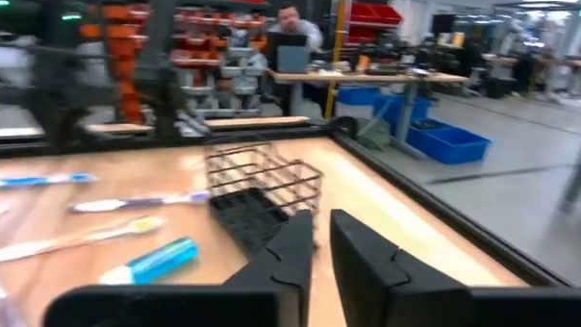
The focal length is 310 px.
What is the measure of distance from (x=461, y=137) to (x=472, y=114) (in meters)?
1.936

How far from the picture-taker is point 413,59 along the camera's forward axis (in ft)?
9.917

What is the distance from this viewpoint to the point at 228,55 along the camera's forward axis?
2.131 metres

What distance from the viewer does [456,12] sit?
194.57 inches

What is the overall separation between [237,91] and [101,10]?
101.8 cm

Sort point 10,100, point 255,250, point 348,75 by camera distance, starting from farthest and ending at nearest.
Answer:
1. point 348,75
2. point 10,100
3. point 255,250

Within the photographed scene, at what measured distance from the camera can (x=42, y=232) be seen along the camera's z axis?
36.7 centimetres

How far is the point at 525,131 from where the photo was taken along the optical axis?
4023 millimetres

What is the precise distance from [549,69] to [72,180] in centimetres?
669.1

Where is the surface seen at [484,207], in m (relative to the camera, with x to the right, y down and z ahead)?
(1.380, 0.312, 2.183)

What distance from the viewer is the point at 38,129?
16.58 inches

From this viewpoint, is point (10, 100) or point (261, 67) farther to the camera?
point (261, 67)

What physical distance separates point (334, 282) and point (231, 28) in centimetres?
208.5

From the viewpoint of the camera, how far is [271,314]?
0.113ft

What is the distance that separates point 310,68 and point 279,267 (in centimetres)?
250.6

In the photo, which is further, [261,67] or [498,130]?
[498,130]

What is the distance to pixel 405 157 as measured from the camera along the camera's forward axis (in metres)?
2.993

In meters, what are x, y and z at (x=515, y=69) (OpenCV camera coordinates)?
(3.772, -1.574, 5.163)

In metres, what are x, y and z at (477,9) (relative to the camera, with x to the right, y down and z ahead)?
(2.974, -2.452, 4.900)

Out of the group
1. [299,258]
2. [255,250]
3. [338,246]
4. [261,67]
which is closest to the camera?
[299,258]

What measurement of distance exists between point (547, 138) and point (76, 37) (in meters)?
4.874

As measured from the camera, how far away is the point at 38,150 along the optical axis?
0.561 meters
